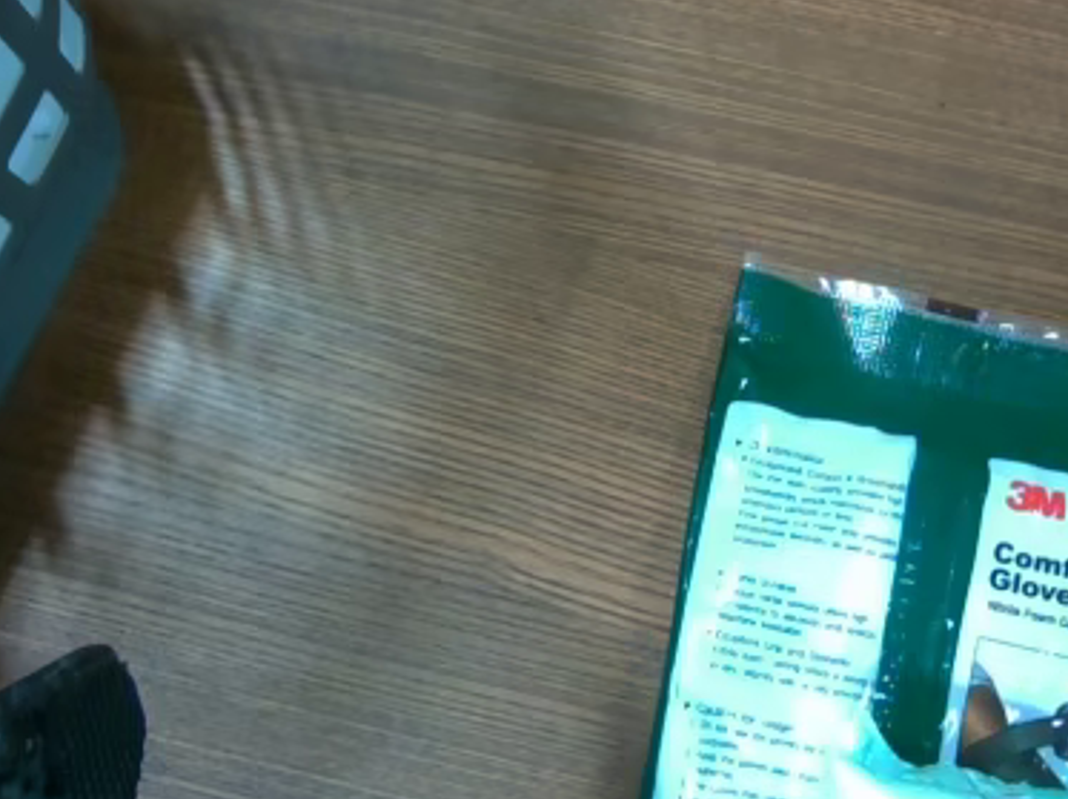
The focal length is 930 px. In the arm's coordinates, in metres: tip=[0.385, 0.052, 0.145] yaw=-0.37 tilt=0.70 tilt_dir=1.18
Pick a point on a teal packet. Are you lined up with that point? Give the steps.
Teal packet: pixel (952, 514)
Going straight down, the gripper lands at: (610, 639)
Offset right in the image ≈ 0.090 m
Offset up in the image ≈ 0.033 m
Image right, in the arm's axes = (cos(yaw), sin(yaw)) = (cos(-0.37), sin(-0.37)) = (0.932, -0.362)
Image up, in the arm's axes = (-sin(yaw), cos(yaw)) = (0.362, 0.932)
Move = offset right · image right + offset up · image up = 0.090 · (0.932, -0.362) + 0.033 · (0.362, 0.932) = (0.096, -0.002) m
Goal = tip + move = (0.385, 0.052) + (0.096, -0.002) = (0.481, 0.050) m
Length of the move = √(0.096² + (-0.002)²) = 0.096 m
Lined up (within 0.02 m)? 0.096 ≥ 0.02, so no
